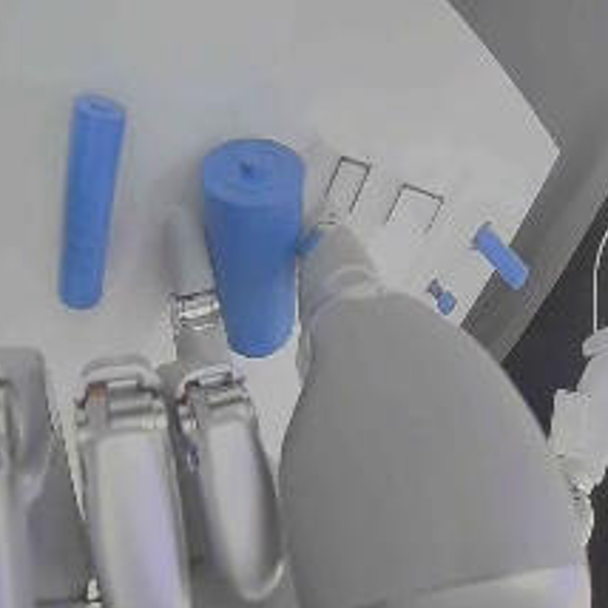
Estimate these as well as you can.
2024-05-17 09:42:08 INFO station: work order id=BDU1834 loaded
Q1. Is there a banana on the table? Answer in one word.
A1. No

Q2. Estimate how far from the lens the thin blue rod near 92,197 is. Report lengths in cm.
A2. 9.0cm

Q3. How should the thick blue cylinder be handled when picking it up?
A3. Wrap the fingers and thumb evenly around its sides and lift it steadily so it doesn't slip or roll.

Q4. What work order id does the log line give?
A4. BDU1834

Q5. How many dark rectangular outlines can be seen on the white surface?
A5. There are two dark rectangular outlines on the white surface.

